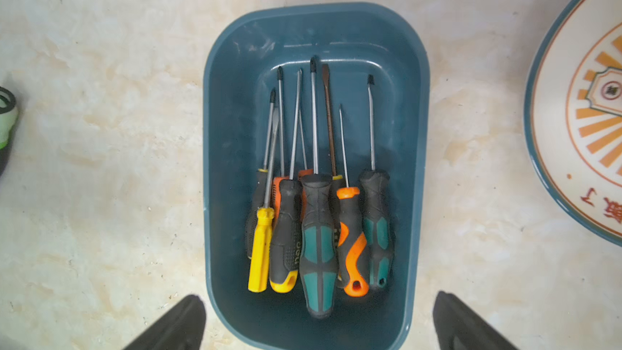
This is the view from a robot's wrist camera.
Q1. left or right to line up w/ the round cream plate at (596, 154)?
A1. right

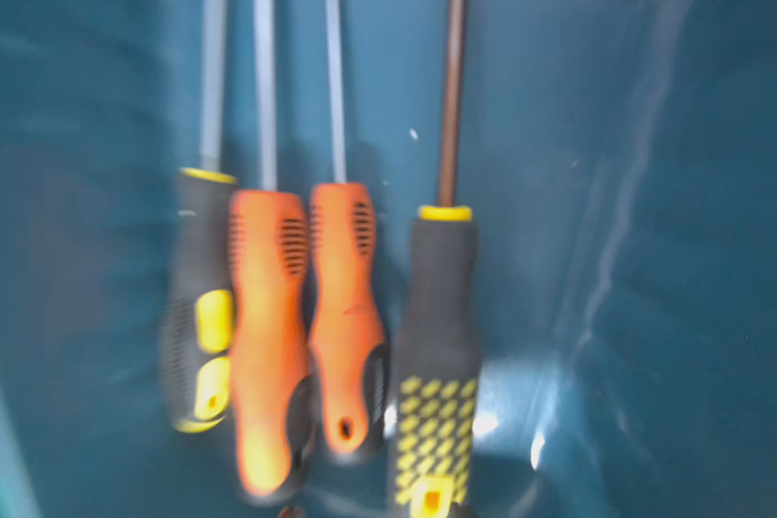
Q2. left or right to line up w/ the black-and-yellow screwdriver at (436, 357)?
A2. right

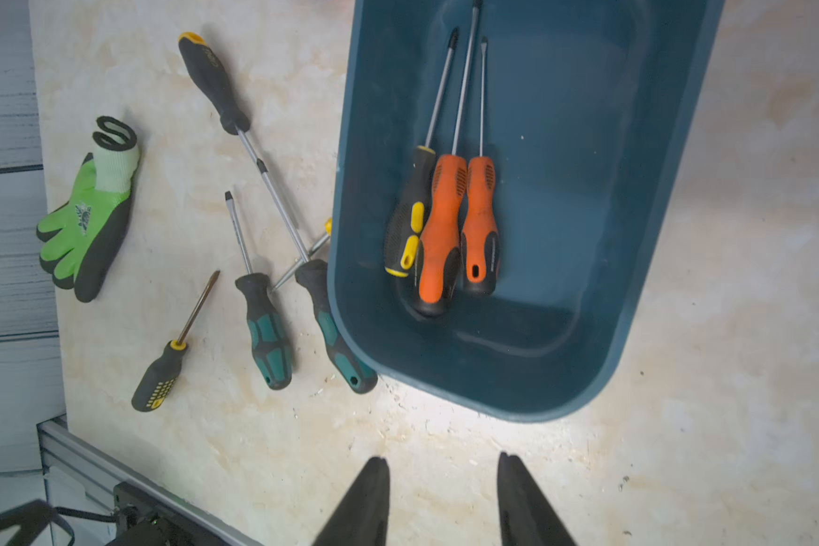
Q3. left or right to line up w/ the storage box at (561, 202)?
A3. right

